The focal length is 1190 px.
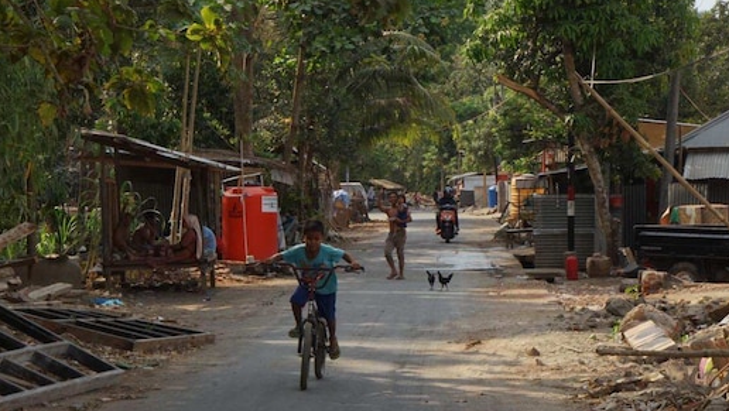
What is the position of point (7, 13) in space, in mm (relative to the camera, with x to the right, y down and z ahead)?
(-2970, -1603, 10068)

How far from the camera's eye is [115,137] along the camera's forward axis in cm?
1998

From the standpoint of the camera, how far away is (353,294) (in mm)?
21357

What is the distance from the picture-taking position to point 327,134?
38458mm

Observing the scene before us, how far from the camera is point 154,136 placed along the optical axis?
103 feet

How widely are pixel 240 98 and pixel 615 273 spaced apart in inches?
498

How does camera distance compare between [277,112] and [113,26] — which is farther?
[277,112]

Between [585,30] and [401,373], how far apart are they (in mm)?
13546

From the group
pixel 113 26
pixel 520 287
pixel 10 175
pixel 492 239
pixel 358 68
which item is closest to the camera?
pixel 113 26

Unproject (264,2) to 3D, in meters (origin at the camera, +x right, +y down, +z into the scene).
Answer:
(-1.82, -3.73, 21.89)

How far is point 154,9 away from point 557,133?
1623 centimetres

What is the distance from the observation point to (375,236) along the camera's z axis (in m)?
48.6

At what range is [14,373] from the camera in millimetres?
10979

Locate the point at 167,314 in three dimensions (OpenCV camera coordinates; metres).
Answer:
(-3.04, 1.68, 18.54)

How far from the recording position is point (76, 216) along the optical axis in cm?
2401

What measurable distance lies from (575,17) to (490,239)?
21149mm

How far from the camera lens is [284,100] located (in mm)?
40821

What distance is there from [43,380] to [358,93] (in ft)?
93.6

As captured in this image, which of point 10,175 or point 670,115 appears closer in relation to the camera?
point 10,175

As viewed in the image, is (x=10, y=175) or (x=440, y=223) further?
(x=440, y=223)

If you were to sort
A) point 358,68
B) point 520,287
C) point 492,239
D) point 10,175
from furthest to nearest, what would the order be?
point 492,239 → point 358,68 → point 520,287 → point 10,175

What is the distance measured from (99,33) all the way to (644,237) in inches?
590

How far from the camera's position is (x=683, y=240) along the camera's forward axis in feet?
70.2
